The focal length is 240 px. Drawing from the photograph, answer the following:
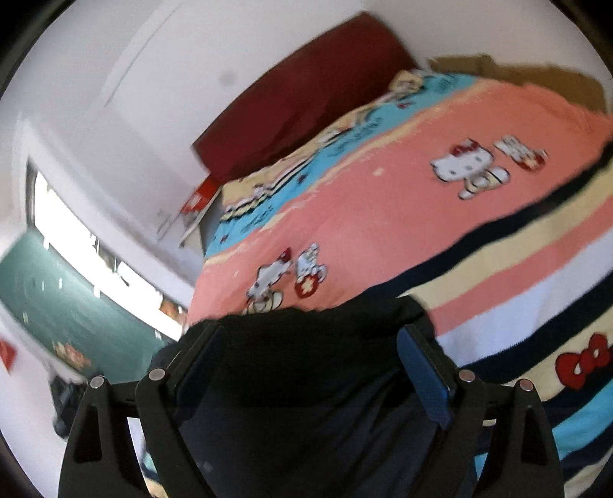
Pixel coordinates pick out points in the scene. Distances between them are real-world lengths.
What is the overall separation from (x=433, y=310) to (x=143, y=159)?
187.6cm

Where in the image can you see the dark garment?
(306,367)

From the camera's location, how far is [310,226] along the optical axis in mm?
633

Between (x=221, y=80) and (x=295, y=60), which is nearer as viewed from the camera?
(x=295, y=60)

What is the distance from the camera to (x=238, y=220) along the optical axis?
114.8cm

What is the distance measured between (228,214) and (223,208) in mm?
135

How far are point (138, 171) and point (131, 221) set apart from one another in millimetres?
431

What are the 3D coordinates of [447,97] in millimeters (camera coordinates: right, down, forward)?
(467, -567, 570)

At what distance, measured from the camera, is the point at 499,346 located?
188 mm

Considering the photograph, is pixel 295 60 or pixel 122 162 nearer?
pixel 295 60

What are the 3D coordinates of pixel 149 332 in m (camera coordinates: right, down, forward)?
(-1.492, 0.657, 1.728)

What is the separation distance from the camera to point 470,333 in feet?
0.732

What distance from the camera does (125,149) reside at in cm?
114.5

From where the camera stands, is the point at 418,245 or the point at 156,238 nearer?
the point at 418,245

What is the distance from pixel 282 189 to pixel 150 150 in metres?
1.275

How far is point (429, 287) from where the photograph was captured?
30.2 centimetres

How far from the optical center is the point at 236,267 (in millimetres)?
787

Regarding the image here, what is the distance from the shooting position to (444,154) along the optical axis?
0.451m

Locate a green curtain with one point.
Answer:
(57, 307)

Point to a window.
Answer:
[76,238]
